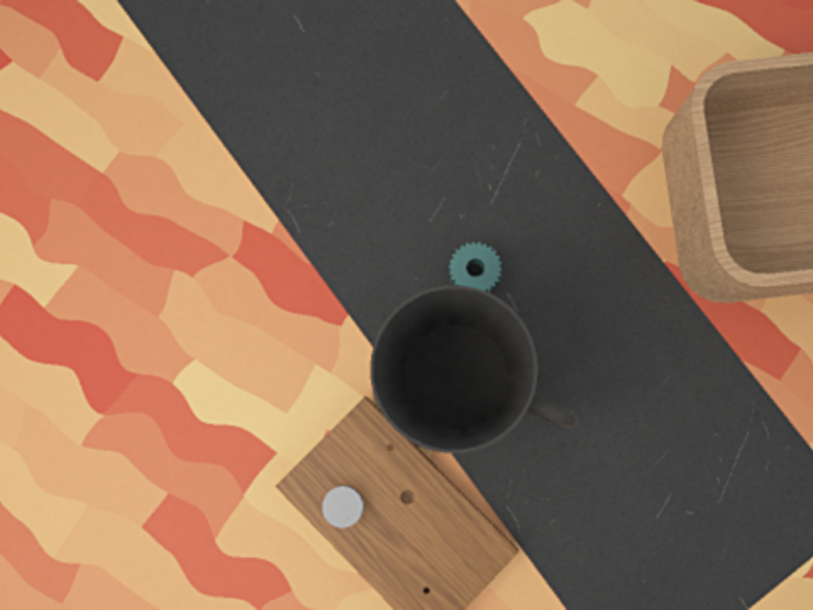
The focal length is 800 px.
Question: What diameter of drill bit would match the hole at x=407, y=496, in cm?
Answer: 1

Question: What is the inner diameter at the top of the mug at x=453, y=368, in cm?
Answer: 9

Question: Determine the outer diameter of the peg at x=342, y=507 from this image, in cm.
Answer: 3

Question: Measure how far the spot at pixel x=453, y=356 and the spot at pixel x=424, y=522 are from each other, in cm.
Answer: 11

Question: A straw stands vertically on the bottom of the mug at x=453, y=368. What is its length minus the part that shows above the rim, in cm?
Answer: 12

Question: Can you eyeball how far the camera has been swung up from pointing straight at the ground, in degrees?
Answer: 8

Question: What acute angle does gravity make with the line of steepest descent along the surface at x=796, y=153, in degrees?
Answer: 90

